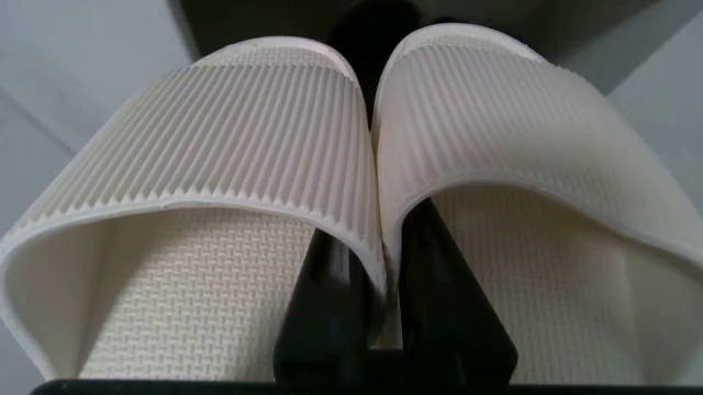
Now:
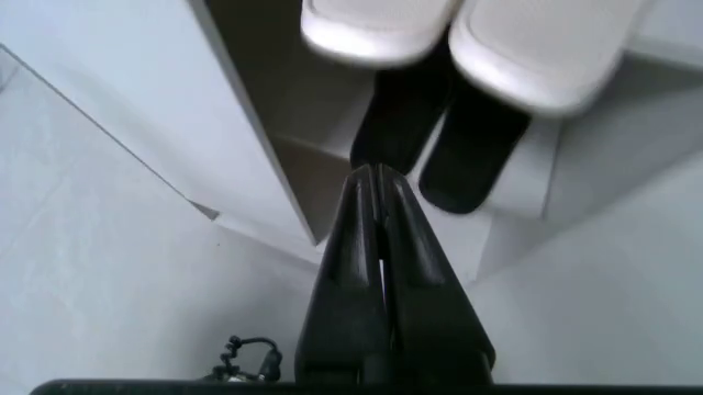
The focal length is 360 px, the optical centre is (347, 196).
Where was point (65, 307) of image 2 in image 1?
out of view
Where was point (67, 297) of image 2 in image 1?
out of view
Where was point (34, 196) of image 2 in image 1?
out of view
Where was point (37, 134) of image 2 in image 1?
out of view
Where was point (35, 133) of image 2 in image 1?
out of view
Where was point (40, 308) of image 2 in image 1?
out of view
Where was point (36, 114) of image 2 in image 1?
out of view
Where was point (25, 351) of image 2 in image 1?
out of view
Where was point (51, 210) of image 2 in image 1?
out of view
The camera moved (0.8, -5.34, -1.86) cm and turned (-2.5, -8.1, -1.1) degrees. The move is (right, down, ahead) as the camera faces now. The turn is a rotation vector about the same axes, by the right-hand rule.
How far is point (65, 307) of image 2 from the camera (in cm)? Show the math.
Match in image 1: out of view, so can't triangulate
Depth ≈ 77.2 cm
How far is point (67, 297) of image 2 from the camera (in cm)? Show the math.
Match in image 1: out of view, so can't triangulate
Depth ≈ 77.6 cm
